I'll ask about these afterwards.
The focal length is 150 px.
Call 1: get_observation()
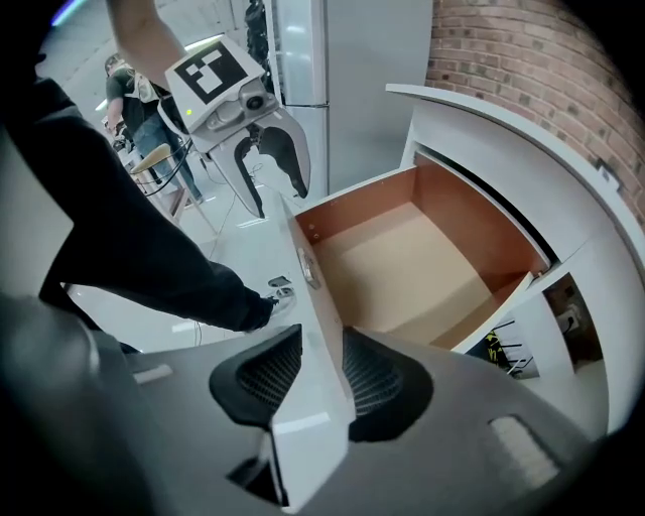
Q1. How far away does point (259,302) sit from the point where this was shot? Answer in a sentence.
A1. Seen from the camera, point (259,302) lies at a depth of 21.4 inches.

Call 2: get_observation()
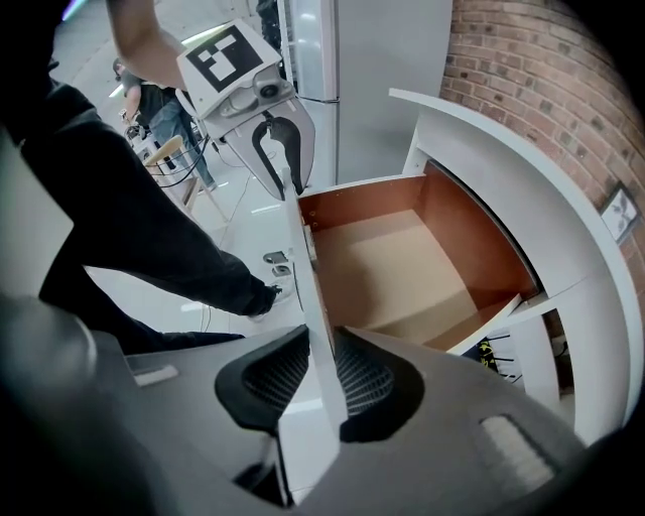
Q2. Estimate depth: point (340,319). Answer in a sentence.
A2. Point (340,319) is at a depth of 9.1 inches.

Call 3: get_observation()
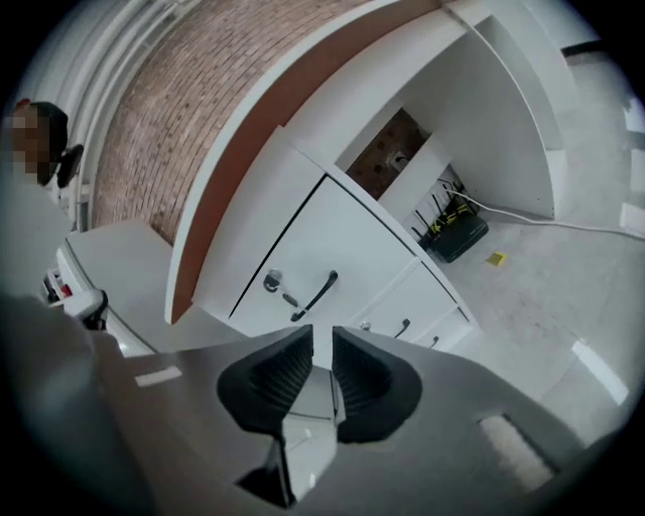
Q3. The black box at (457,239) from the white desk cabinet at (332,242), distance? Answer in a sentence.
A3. Going straight from the black box at (457,239) to the white desk cabinet at (332,242) covers 29.8 inches.

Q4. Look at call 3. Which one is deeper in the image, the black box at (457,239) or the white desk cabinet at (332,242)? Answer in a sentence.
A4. Given the white desk cabinet at (332,242) and the black box at (457,239), the farther one from the lens is the black box.

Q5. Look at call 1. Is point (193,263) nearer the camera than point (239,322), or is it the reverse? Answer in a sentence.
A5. Measured from the camera, the closer of point (193,263) and point (239,322) is point (193,263).

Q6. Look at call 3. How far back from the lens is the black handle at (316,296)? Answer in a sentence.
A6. The black handle at (316,296) sits 8.7 inches from the camera.

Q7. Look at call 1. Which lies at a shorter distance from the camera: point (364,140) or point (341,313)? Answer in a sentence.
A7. Of point (341,313) and point (364,140), the one nearer the lens is point (341,313).

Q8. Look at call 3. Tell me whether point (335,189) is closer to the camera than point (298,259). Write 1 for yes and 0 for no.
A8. 1

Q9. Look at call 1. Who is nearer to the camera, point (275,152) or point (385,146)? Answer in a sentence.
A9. In the depth comparison of point (275,152) and point (385,146), the closer one is point (275,152).

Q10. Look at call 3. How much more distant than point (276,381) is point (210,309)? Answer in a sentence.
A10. The extra depth of point (210,309) over point (276,381) is 6.7 inches.

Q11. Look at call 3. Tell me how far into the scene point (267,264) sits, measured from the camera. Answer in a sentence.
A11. The z-distance from the camera to point (267,264) is 8.3 inches.

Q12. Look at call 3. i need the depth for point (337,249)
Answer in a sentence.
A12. The depth of point (337,249) is 8.1 inches.

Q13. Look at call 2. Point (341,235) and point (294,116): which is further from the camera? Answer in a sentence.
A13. From the camera's viewpoint, the farther of point (341,235) and point (294,116) is point (341,235).

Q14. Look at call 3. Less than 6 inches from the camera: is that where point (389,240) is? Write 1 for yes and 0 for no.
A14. 0

